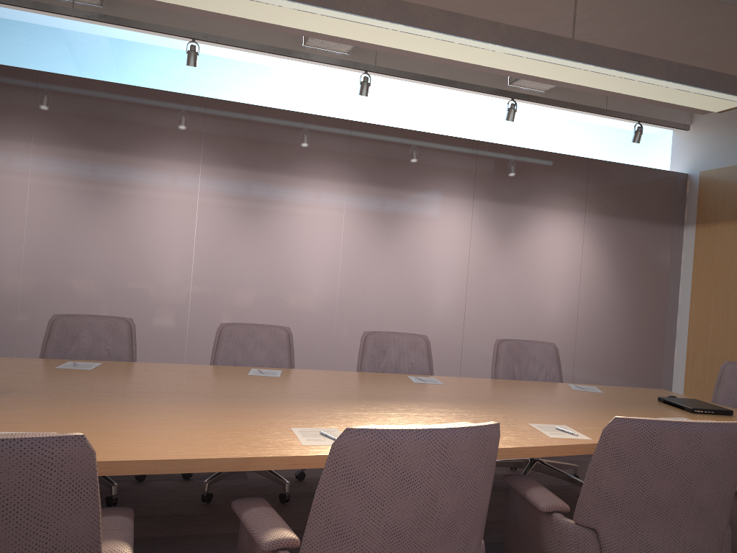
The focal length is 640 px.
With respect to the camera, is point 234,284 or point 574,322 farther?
point 574,322

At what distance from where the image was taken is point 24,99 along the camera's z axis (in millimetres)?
6028

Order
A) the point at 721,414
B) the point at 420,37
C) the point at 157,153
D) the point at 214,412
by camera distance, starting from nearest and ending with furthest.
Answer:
the point at 214,412, the point at 420,37, the point at 721,414, the point at 157,153

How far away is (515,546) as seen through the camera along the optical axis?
2.28m

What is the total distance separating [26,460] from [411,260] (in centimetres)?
620

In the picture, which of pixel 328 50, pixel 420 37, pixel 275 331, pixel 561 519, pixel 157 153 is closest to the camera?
pixel 561 519

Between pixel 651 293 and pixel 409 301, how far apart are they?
3383 mm

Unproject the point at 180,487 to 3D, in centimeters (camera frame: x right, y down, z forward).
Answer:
(-110, 123, 374)

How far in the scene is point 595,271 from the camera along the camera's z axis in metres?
8.04

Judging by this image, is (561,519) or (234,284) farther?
(234,284)

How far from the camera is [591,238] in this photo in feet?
26.3

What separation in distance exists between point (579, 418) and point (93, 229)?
5.08 metres

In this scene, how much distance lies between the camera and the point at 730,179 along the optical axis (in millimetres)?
7810

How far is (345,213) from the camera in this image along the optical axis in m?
7.01

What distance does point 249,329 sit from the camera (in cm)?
411

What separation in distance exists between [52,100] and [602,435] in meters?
6.01

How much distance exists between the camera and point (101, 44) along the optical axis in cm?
653

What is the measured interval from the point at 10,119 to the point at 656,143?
777cm

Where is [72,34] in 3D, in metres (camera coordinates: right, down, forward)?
(-2.99, -2.44, 6.44)

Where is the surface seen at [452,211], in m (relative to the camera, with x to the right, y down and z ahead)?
(0.97, -0.76, 7.41)

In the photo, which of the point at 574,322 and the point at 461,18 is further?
the point at 574,322

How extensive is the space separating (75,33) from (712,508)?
22.4ft

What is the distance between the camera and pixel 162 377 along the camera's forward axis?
306 centimetres
